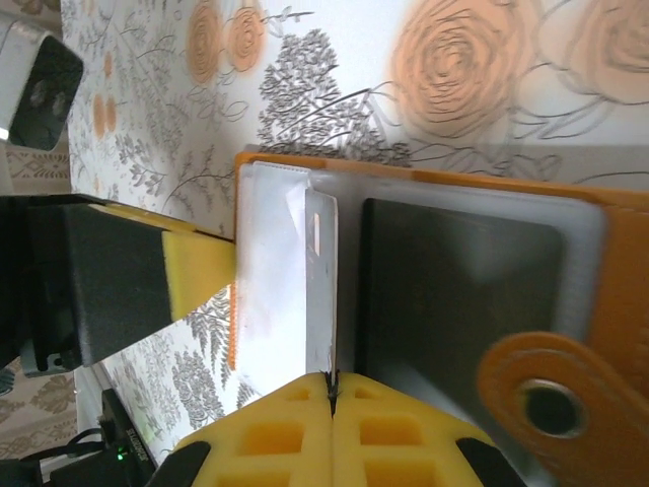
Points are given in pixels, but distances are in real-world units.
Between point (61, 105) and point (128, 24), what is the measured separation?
0.157 m

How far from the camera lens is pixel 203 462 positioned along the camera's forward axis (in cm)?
5.8

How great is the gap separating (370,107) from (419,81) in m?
0.018

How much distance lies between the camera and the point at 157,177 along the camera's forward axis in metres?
0.264

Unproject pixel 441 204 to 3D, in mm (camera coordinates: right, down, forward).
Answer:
(28, -9, 96)

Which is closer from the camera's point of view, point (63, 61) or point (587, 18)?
point (587, 18)

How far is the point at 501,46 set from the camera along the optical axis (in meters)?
0.092

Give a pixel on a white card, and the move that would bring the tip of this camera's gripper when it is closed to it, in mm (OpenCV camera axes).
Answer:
(321, 275), offset (-3, -26, 25)

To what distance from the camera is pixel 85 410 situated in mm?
544

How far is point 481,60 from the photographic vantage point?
9.6cm

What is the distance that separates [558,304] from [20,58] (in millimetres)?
178

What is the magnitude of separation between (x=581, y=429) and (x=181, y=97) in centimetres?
23.2

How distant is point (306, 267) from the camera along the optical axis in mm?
127

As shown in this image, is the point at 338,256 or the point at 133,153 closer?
the point at 338,256

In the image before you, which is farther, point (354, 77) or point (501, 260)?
point (354, 77)

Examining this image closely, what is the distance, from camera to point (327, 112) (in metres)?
0.138

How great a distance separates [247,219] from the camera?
6.34 inches

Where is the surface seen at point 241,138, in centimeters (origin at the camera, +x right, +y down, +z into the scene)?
(-3.9, -4.8, 18.0)
